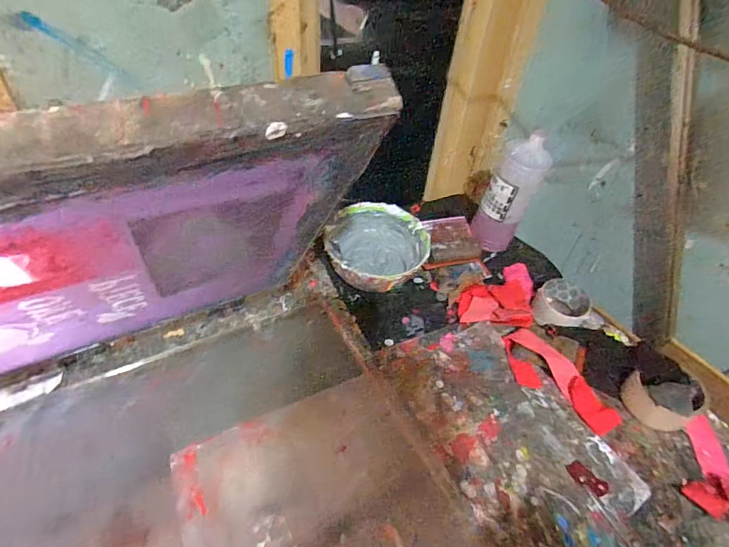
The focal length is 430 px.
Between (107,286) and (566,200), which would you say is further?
(566,200)

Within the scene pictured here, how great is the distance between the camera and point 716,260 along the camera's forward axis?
0.817 metres

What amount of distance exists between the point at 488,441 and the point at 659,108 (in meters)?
0.724

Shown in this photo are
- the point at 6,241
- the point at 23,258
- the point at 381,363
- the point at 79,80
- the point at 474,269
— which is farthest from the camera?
the point at 474,269

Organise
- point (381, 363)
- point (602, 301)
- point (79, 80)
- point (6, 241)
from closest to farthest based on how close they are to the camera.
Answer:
1. point (6, 241)
2. point (79, 80)
3. point (381, 363)
4. point (602, 301)

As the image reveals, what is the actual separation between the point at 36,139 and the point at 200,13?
0.376m

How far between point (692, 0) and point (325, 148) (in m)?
0.760

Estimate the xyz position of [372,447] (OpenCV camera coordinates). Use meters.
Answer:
(0.010, 0.221, 0.539)

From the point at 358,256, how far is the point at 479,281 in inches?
8.53

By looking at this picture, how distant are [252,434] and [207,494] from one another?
8.1 centimetres

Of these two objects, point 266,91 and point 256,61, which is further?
point 256,61

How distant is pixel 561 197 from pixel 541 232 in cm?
11.3

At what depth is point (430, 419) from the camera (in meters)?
0.573

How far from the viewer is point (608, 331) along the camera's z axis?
0.703 metres

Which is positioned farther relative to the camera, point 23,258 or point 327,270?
point 327,270

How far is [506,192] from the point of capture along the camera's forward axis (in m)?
0.725

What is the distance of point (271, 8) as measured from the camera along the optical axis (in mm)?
536

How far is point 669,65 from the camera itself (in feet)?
2.564

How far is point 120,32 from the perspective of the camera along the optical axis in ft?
1.547

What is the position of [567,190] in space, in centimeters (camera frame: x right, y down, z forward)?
(51.4, -21.1, 107.6)

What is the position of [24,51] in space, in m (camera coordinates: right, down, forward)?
(-0.355, -0.232, 0.444)

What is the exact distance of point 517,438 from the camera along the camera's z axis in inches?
22.15

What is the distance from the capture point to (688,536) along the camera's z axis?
1.583 feet
